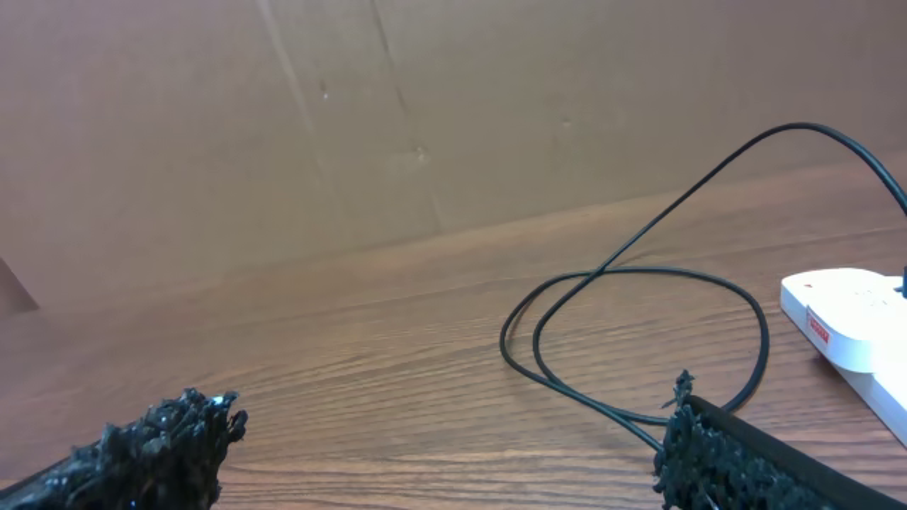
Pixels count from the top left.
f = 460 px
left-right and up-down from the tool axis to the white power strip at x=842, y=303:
248 mm to the right, 78 mm down
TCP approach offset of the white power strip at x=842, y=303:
179 mm
